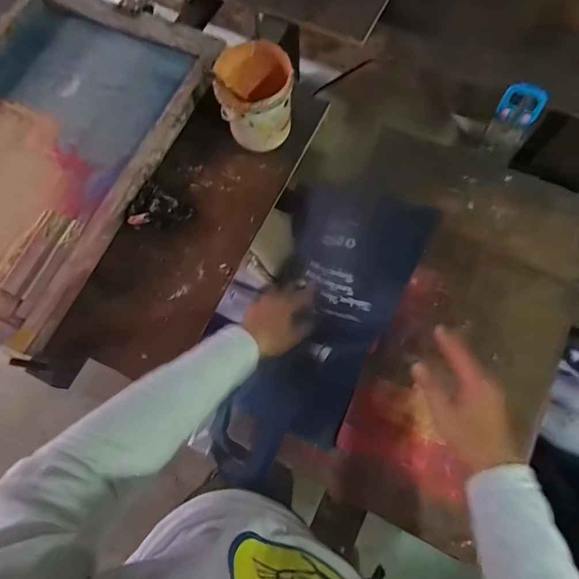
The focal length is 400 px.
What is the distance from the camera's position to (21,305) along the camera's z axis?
2.095 feet

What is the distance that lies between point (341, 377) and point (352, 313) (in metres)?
0.093

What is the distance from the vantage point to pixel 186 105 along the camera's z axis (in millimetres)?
735

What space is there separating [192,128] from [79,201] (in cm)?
29.9

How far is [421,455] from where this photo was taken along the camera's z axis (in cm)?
55.8

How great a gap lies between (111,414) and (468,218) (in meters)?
0.607

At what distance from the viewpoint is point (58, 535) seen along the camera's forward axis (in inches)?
10.70

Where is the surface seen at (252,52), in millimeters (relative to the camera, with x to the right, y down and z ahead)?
(-63, -401, 678)

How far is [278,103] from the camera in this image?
63.2 cm

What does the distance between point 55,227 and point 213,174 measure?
28.2cm

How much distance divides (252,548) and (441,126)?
5.076 ft

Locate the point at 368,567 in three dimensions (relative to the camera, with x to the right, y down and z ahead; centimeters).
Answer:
(26.7, 93.9, 135.1)

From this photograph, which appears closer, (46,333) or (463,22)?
(46,333)

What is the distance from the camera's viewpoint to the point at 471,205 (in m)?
0.684

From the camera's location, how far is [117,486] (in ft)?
1.234

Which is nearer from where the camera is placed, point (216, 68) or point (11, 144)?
point (216, 68)

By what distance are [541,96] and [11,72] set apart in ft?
3.416

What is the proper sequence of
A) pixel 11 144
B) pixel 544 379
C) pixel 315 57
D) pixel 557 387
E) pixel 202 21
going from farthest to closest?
pixel 315 57 → pixel 557 387 → pixel 202 21 → pixel 11 144 → pixel 544 379

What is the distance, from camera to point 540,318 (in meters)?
0.611

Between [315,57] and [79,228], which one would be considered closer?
[79,228]

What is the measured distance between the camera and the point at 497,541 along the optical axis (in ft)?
1.208

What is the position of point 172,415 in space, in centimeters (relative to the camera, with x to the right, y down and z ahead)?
(-12.9, 14.0, 44.3)

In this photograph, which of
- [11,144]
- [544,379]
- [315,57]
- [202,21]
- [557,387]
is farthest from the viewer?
[315,57]
